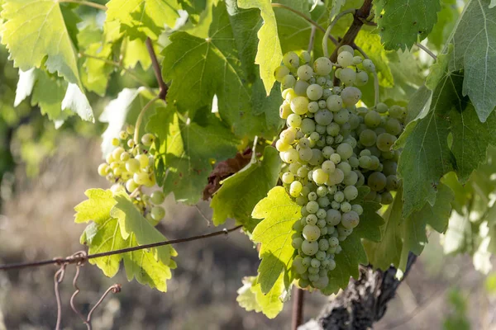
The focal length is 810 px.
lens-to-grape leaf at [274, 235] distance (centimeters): 67.7
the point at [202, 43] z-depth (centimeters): 76.8
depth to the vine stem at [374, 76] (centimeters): 73.2
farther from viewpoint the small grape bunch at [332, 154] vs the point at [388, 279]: point at [388, 279]
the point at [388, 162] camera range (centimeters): 72.0
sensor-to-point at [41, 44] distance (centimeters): 75.8
